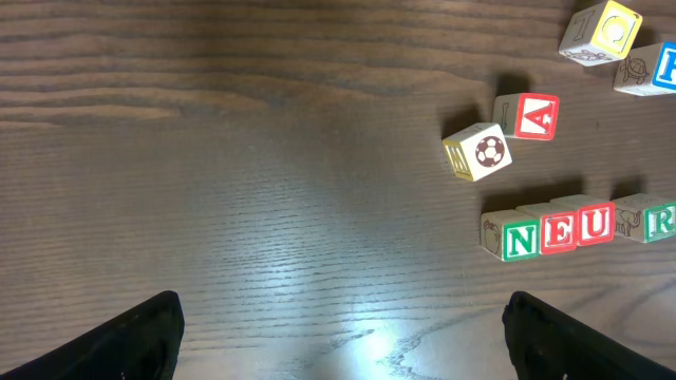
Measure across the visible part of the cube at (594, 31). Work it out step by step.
True size ≈ 4.2 cm
Opposite edges: (572, 20), (629, 49)
Apparent size = √((629 - 572)² + (49 - 20)²) = 64 px
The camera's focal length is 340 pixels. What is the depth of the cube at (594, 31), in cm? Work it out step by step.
Depth = focal length × true size / apparent size = 340 × 4.2 / 64 = 22.3 cm
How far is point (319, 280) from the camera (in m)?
0.265
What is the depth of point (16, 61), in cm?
21.3
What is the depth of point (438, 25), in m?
0.242
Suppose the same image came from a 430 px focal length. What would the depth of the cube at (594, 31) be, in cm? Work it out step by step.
Depth = focal length × true size / apparent size = 430 × 4.2 / 64 = 28.2 cm
